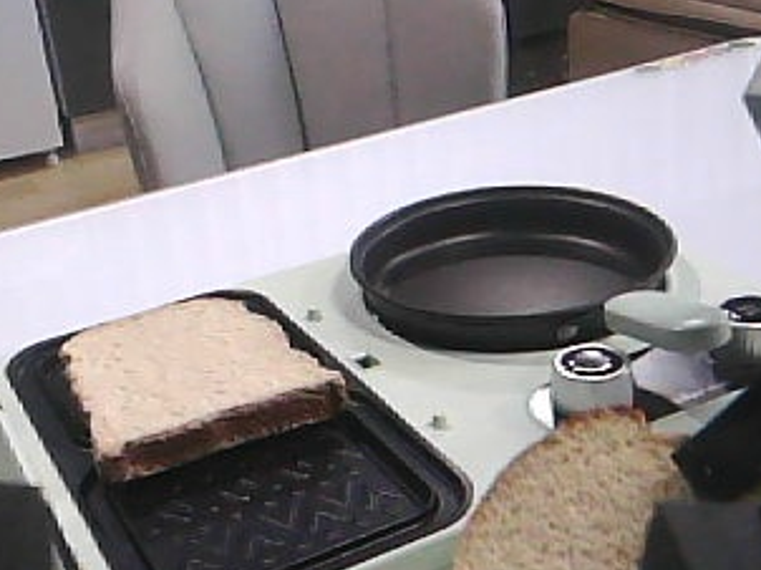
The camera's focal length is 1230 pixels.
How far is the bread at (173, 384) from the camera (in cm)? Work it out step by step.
Real size ~ 9.5 cm
Edge pixels: (83, 413), (290, 347)
Apparent size = sqrt((290 - 83)**2 + (413 - 347)**2) = 217 px
Distance from the camera = focal length * real size / apparent size = 1230 * 9.5 / 217 = 53.8 cm
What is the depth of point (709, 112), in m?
1.03
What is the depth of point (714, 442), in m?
0.38
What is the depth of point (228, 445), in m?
0.51
